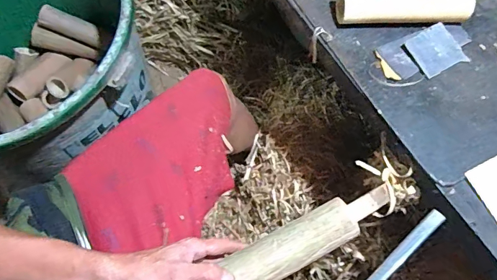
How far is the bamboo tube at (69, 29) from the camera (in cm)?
90.5
